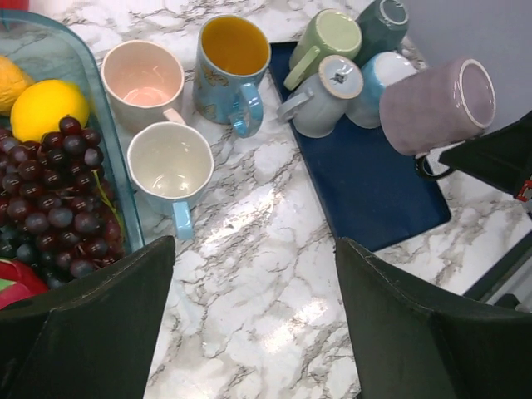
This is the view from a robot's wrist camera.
Which half of the photo, right or left, would you crop off to get rid of the purple mug?
[A] right
[B] left
A
Would tapping the purple mug from the left move it closer to the middle of the image?
[A] yes
[B] no
B
Is there more horizontal room between the tray seen at <377, 204> and the left edge of the photo than between it and the right edge?
[A] yes
[B] no
A
